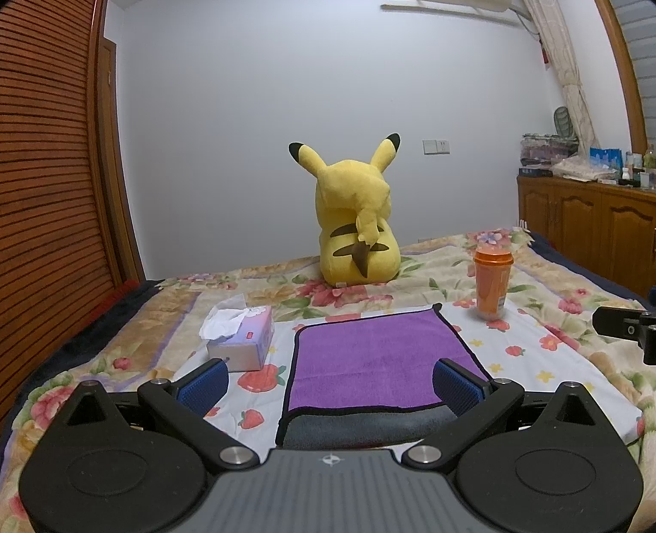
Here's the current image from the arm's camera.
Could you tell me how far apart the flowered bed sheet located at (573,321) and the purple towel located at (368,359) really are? 454 millimetres
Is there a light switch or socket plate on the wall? Yes, a small pale plate is mounted on the wall.
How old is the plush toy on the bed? I can't tell its age from a photo.
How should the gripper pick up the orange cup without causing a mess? Grip it gently around its sides and keep it upright, in case there is liquid inside.
